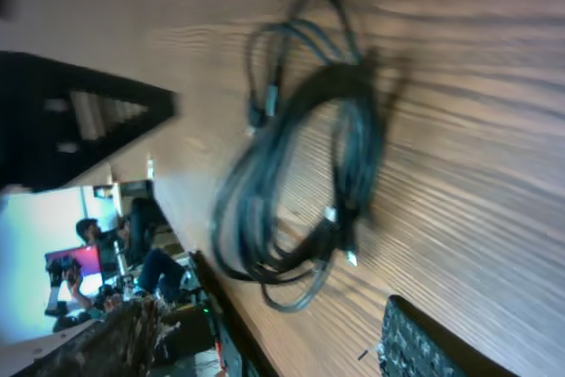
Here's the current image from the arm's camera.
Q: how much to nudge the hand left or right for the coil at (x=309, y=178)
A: right 2.6 cm
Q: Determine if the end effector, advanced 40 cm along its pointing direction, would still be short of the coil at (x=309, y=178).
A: no
